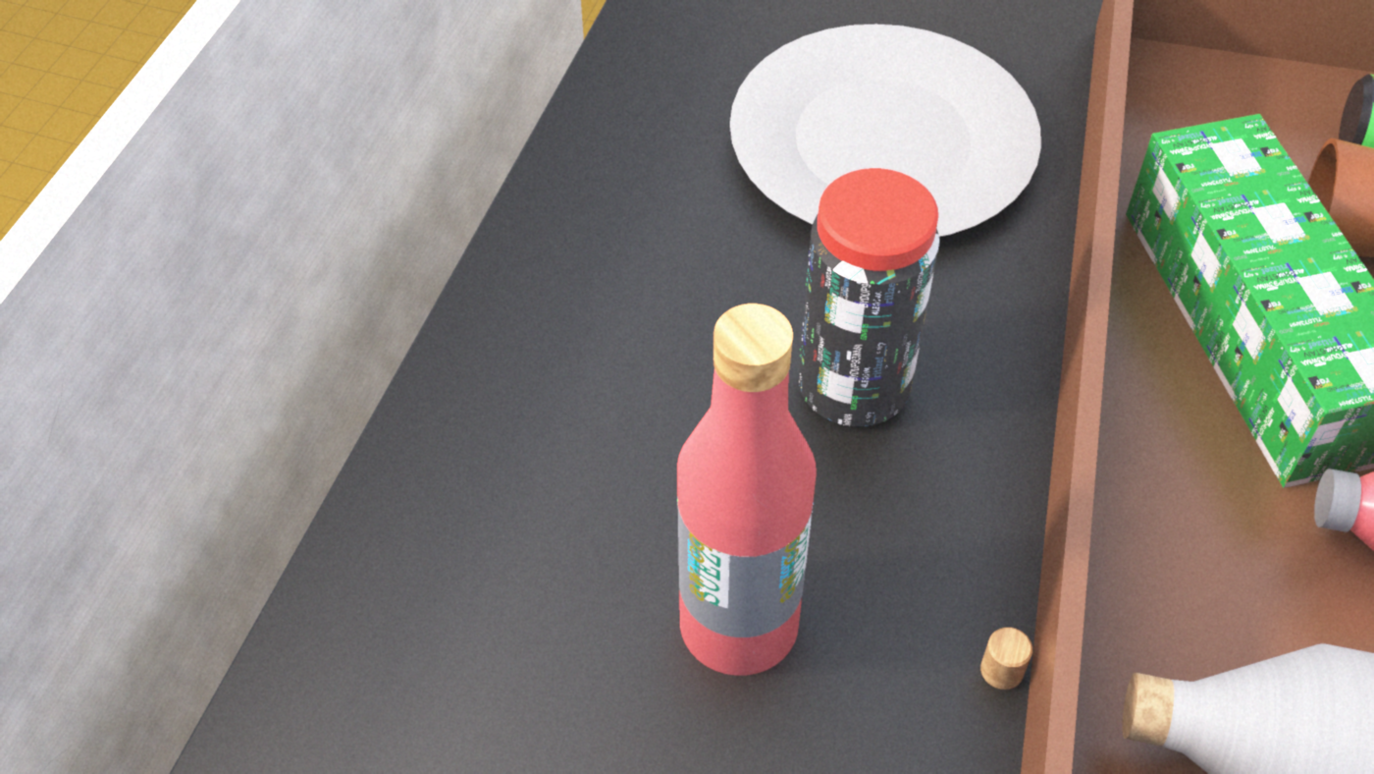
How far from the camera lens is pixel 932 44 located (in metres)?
1.00

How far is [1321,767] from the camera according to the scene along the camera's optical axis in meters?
0.63

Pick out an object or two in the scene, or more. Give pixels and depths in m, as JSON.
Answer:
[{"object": "plate", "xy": [886, 120], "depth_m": 0.972}, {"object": "cylinder", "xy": [1006, 658], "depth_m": 0.718}]

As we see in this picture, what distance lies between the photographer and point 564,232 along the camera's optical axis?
36.22 inches

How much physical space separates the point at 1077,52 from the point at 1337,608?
0.43 metres

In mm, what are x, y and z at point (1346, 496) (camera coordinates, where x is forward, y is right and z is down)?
(748, 328, 54)

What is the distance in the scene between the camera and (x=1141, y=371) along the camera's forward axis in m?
0.85

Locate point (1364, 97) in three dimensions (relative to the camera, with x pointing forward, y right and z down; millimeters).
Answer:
(914, 412, -176)

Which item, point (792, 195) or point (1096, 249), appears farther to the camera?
point (792, 195)

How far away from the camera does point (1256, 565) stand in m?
0.78

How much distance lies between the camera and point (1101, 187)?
837mm

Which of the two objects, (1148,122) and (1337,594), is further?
(1148,122)

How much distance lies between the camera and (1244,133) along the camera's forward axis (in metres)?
0.87

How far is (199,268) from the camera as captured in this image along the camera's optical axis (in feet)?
2.57

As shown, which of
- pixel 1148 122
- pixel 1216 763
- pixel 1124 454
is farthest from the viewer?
pixel 1148 122

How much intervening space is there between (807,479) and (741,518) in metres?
0.03

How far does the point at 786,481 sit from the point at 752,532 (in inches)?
1.09

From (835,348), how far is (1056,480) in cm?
13.4
